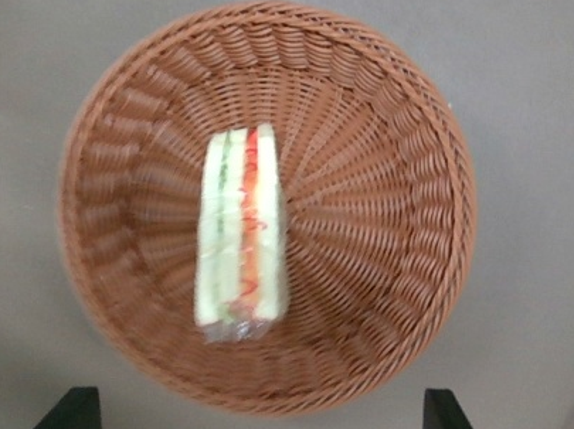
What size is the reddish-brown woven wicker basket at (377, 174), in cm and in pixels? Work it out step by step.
True span ≈ 28.9 cm
Edges: (60, 208), (474, 208)
Apparent span = 474 − 60 = 414 px
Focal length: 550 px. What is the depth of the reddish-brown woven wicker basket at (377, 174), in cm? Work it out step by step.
Distance = focal length × true span / apparent span = 550 × 28.9 / 414 = 38.4 cm
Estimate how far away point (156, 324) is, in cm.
42.5
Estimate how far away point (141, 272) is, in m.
0.433
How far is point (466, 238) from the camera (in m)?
0.381
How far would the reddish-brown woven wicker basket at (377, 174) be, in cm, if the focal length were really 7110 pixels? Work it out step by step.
Distance = focal length × true span / apparent span = 7110 × 28.9 / 414 = 496.3 cm
